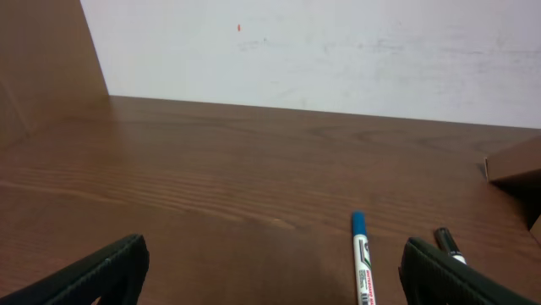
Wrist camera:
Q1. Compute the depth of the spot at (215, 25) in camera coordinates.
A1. 578 millimetres

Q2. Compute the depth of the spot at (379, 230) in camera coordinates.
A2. 322 millimetres

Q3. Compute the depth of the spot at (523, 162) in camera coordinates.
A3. 349 millimetres

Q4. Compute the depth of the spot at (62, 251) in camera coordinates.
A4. 302 millimetres

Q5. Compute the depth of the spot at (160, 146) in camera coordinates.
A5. 497 millimetres

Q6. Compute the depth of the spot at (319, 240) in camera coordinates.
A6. 311 millimetres

